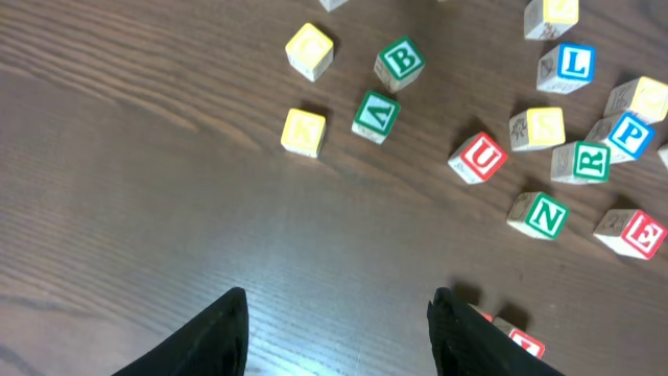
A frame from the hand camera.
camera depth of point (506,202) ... 30 cm
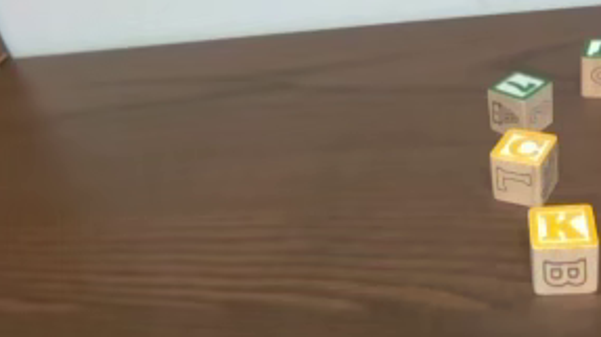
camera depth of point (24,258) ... 44 cm
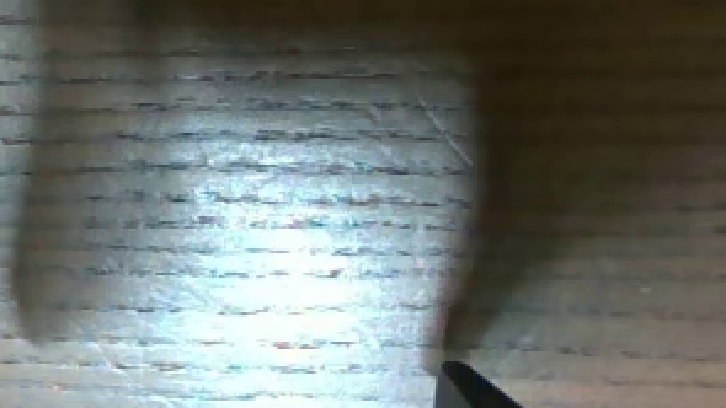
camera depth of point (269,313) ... 10 cm
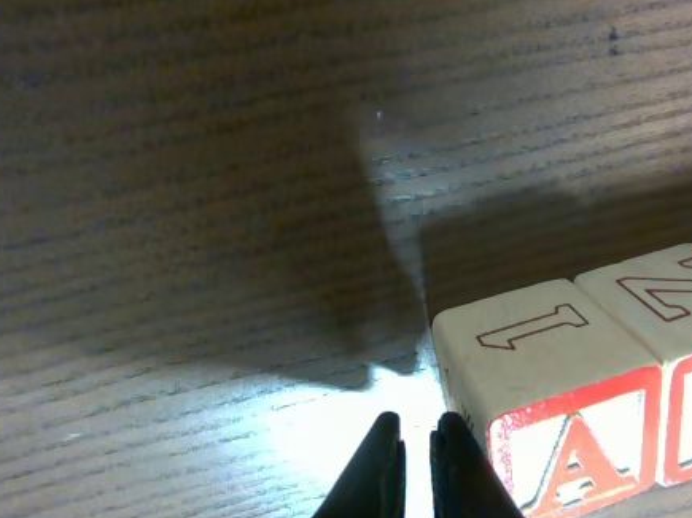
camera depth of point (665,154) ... 9 cm
